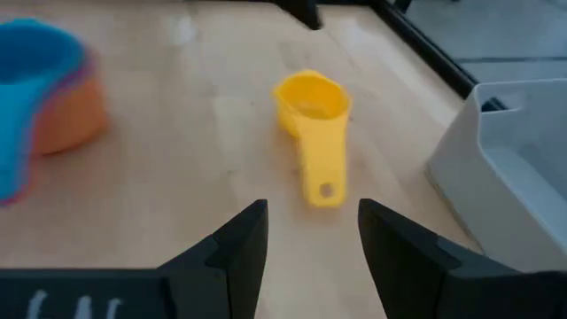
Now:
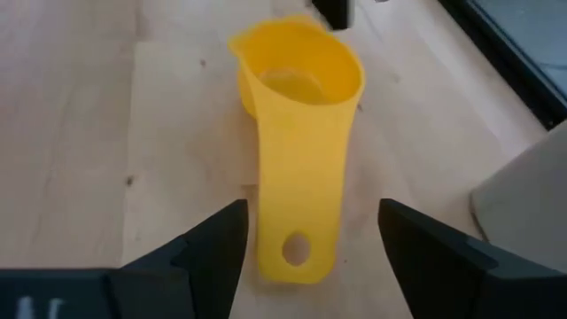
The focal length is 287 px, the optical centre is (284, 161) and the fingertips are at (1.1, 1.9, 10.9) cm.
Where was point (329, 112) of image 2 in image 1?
[332, 123]
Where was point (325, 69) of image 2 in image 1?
[327, 99]
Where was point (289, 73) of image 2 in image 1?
[307, 104]
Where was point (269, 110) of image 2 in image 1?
[303, 126]
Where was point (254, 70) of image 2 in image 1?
[291, 105]
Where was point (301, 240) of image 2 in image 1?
[328, 186]
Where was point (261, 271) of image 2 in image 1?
[309, 201]
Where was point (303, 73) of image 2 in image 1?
[315, 103]
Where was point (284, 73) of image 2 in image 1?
[305, 104]
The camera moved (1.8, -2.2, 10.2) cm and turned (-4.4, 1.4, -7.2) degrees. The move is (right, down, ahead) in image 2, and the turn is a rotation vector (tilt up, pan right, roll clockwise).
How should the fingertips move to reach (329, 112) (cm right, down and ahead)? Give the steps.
Match in image 1: (332, 123)
Lens distortion: small
Without the rotation = (332, 123) rotated by (4.4, -1.4, 7.2) degrees = (331, 107)
Shift in y = 107 - 112 = -5 px, too small to triangulate
Depth by eye ≈ 12.0 cm
Right of the camera = (x - centre x) * depth / focal length = (329 - 284) * 12.0 / 287 = 1.9 cm
Down from the camera = (y - centre y) * depth / focal length = (112 - 161) * 12.0 / 287 = -2.0 cm
Offset = (right, down, depth) - fingertips = (1.9, -2.0, 12.0) - (1.1, 1.9, 10.9) = (0.8, -3.9, 1.1) cm
Between the fingers? no
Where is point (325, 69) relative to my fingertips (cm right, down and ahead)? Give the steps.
Match in image 1: (327, 99)
Lens distortion: small
Without the rotation = (327, 99) rotated by (4.4, -1.4, 7.2) degrees = (330, 81)
Shift in y = 81 - 69 = 12 px
Pixels from centre = 81 - 161 = -80 px
Depth = (focal length * move down - pixels from centre * move ahead) / shift = (287 * (-2.2) - (-80) * 10.2) / 12 = (-631.4 - (-816)) / 12 = 184.6 / 12 = 15.4 cm
Right of the camera = (x - centre x) * depth / focal length = (325 - 284) * 15.4 / 287 = 2.2 cm
Down from the camera = (y - centre y) * depth / focal length = (69 - 161) * 15.4 / 287 = -4.9 cm
Offset = (right, down, depth) - fingertips = (2.2, -4.9, 15.4) - (1.1, 1.9, 10.9) = (1.1, -6.8, 4.5) cm
Between the fingers? no
